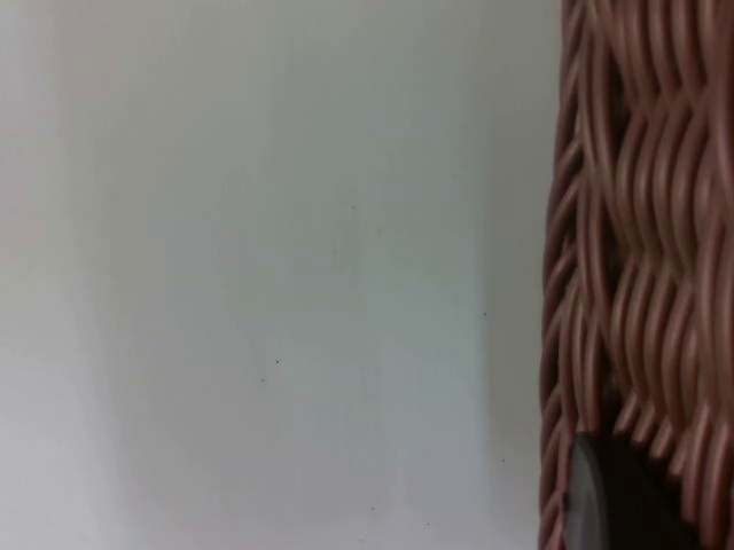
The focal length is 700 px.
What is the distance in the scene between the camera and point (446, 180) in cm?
26.5

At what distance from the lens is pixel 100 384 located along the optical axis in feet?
0.73

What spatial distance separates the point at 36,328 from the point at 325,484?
0.359 ft

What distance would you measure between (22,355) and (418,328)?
13.2cm

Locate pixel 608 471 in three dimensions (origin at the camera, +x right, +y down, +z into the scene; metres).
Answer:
(0.042, 0.032, 0.124)

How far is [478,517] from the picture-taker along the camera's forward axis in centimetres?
27.6

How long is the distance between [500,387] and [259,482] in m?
0.10

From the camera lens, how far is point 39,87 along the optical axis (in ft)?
0.70

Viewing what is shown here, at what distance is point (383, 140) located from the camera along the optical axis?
254 millimetres

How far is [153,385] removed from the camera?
0.23 meters

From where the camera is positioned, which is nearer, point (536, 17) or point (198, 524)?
point (198, 524)

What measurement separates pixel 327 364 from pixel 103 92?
0.377ft

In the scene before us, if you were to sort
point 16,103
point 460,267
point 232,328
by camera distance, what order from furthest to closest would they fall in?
point 460,267 > point 232,328 > point 16,103

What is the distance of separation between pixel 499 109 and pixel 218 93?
107 millimetres

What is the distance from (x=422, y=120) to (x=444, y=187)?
2.6cm

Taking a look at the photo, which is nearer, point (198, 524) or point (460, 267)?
point (198, 524)

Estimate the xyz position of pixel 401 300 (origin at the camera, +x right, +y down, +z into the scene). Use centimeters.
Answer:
(1.1, 0.5, 26.0)

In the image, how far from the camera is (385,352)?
25.8 centimetres

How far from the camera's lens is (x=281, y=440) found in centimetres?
24.5

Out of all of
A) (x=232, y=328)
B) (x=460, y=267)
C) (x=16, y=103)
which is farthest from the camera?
(x=460, y=267)

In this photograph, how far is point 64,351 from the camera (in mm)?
218

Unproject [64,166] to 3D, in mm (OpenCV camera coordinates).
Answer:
(-93, -37, 216)

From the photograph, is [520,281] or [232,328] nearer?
[232,328]
